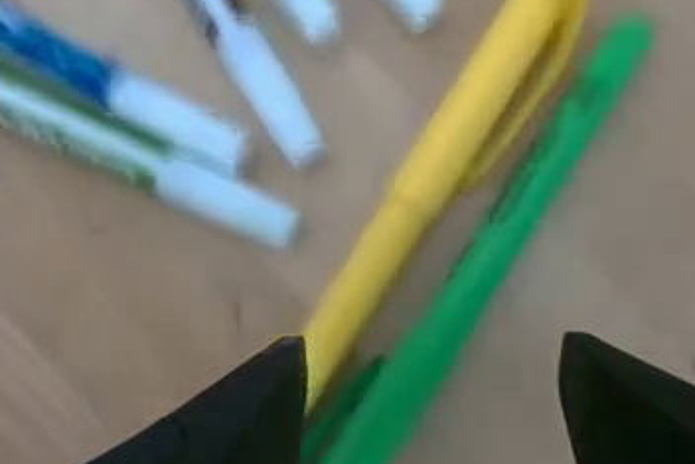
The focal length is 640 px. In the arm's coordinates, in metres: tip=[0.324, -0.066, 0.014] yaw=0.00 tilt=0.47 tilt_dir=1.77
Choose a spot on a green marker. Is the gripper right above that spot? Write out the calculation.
Green marker: at (492, 267)
Spot straight below the gripper: (430, 354)
Offset right in the image ≈ 0.012 m
Offset up in the image ≈ 0.016 m
Image right, in the arm's axes = (cos(yaw), sin(yaw)) = (cos(0.00), sin(0.00)) = (1.000, 0.000)
Image up, in the arm's axes = (-sin(yaw), cos(yaw)) = (0.000, 1.000)
Move = offset right × image right + offset up × image up = 0.012 × (1.000, 0.000) + 0.016 × (0.000, 1.000) = (0.012, 0.016) m
Goal = tip + move = (0.324, -0.066) + (0.012, 0.016) = (0.336, -0.050) m
Distance to move = √(0.012² + 0.016²) = 0.02000 m
Lined up (within 0.02 m)? 0.02000 ≥ 0.02, so no
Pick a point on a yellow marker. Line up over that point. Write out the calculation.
Yellow marker: at (453, 149)
Spot straight below the gripper: (430, 354)
Offset right in the image ≈ 0.005 m
Offset up in the image ≈ 0.040 m
Image right, in the arm's axes = (cos(yaw), sin(yaw)) = (cos(0.00), sin(0.00)) = (1.000, 0.000)
Image up, in the arm's axes = (-sin(yaw), cos(yaw)) = (0.000, 1.000)
Move = offset right × image right + offset up × image up = 0.005 × (1.000, 0.000) + 0.040 × (0.000, 1.000) = (0.005, 0.040) m
Goal = tip + move = (0.324, -0.066) + (0.005, 0.040) = (0.329, -0.026) m
Distance to move = √(0.005² + 0.040²) = 0.040 m
Lined up to begin with (within 0.02 m)? 0.040 ≥ 0.02, so no
